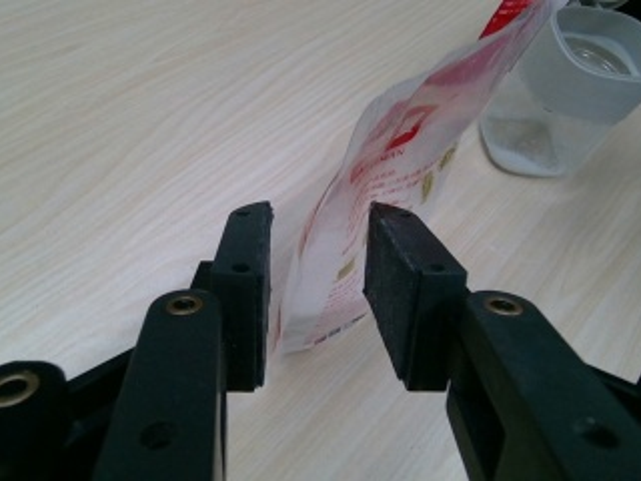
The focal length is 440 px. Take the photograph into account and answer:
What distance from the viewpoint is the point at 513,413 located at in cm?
5.8

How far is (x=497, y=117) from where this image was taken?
1.229 feet

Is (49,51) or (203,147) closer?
(203,147)

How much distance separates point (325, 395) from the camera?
0.252 metres

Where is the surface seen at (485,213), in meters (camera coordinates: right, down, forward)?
(0.127, -0.021, 0.345)

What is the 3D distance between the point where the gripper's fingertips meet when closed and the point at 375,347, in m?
0.172

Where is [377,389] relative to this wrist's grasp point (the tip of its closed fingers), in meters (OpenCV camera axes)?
(0.031, 0.081, 0.146)

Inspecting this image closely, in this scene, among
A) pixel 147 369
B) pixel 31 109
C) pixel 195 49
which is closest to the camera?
pixel 147 369

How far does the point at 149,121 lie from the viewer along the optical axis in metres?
0.331

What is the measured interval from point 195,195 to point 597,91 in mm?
279

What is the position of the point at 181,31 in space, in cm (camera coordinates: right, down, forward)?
(-12.8, -19.2, 39.0)

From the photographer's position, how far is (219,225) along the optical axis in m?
0.296

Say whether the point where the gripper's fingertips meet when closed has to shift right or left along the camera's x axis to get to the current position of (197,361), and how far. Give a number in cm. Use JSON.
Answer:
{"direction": "left", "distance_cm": 2.0}

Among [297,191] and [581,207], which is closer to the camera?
[297,191]

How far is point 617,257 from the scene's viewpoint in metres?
0.346

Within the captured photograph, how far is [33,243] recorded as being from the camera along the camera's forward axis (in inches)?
10.42

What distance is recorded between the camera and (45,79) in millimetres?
333

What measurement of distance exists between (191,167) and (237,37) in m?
0.160

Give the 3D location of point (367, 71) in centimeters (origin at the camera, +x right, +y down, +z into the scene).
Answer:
(4.3, -15.7, 40.6)

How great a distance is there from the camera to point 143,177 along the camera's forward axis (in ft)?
0.997

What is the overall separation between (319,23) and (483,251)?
0.275 metres

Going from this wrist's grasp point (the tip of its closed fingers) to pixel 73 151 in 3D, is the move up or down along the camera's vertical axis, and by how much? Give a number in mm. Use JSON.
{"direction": "up", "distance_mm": 73}

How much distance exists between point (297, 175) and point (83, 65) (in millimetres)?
205

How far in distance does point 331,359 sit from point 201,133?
0.198m

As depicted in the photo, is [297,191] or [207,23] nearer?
[297,191]

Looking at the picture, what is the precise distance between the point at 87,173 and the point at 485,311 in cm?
30.1

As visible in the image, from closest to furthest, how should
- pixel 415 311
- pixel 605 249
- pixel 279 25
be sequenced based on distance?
pixel 415 311
pixel 605 249
pixel 279 25
